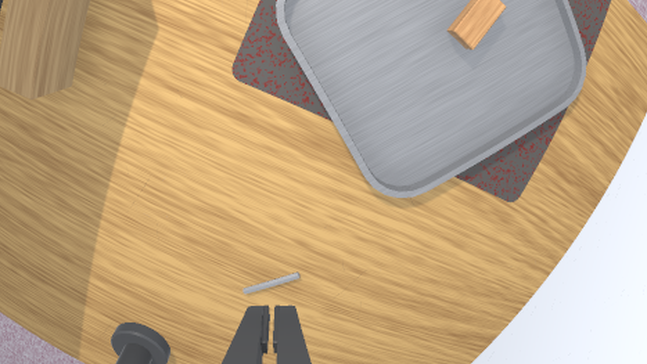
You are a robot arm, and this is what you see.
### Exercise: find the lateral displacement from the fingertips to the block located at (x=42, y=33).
left 0.217 metres

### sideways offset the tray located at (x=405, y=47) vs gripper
right 0.112 metres

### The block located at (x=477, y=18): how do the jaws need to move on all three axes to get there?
right 0.175 metres, up 0.105 metres and forward 0.230 metres

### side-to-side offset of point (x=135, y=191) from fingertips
left 0.172 metres

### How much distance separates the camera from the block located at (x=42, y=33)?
about 0.266 metres

